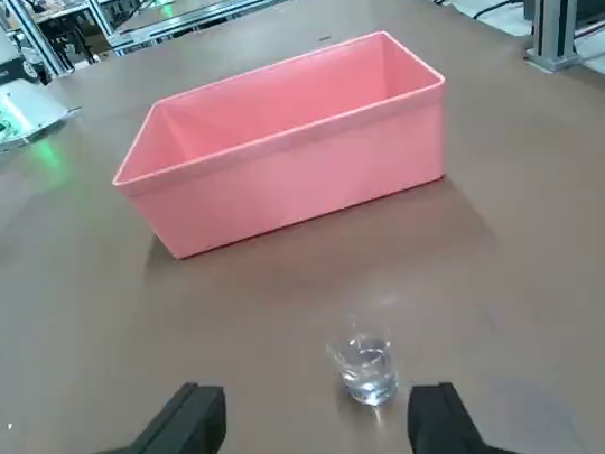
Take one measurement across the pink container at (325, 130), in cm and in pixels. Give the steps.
Actual size ≈ 30.4 cm
Edge pixels: (123, 193), (443, 94)
Size in pixels = sqrt((443 - 123)^2 + (193 - 94)^2) = 335 px
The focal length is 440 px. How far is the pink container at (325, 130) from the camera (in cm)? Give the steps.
Depth = focal length * actual size / size in pixels = 440 * 30.4 / 335 = 39.9 cm
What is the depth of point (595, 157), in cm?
42.5
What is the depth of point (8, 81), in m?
0.923
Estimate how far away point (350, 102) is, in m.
0.613
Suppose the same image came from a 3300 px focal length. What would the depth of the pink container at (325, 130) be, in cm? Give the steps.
Depth = focal length * actual size / size in pixels = 3300 * 30.4 / 335 = 299.5 cm
